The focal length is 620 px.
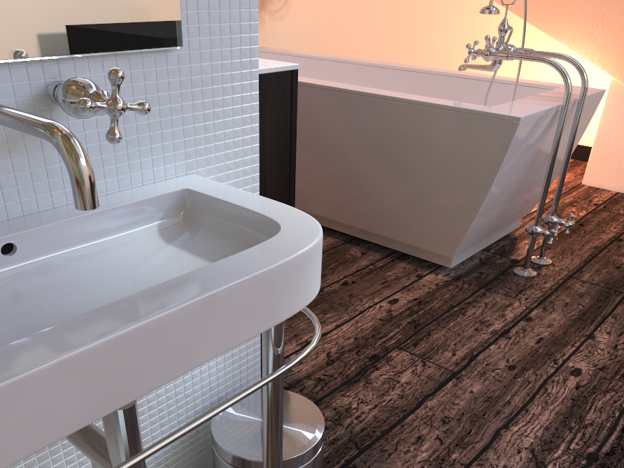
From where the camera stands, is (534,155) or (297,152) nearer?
(534,155)

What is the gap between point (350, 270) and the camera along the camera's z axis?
2438 mm

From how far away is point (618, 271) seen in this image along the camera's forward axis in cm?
251

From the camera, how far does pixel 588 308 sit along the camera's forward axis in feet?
7.25

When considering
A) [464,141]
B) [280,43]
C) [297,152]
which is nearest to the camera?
[464,141]

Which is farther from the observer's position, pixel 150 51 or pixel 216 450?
pixel 216 450

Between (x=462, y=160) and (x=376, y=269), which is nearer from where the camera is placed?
(x=462, y=160)

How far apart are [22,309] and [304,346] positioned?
129 centimetres

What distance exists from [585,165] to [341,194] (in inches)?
84.2

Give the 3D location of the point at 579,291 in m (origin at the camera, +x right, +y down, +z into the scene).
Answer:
(1.00, 0.22, 2.33)

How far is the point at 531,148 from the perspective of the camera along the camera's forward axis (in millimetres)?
2210

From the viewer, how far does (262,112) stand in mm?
1435

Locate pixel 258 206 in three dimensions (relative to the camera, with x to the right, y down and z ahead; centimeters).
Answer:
(-7, -4, 86)

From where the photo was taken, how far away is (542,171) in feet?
8.17

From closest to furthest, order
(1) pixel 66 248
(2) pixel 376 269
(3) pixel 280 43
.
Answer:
1. (1) pixel 66 248
2. (2) pixel 376 269
3. (3) pixel 280 43

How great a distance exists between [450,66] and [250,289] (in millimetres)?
4180

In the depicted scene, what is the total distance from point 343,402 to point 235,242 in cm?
95

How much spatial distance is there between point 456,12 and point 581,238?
221 centimetres

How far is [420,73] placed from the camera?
2959 millimetres

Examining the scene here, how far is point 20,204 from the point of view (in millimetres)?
798

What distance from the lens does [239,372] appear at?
128 centimetres

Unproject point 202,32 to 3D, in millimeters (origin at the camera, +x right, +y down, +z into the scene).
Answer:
(-163, -299, 940)

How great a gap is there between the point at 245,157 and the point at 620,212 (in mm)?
2668
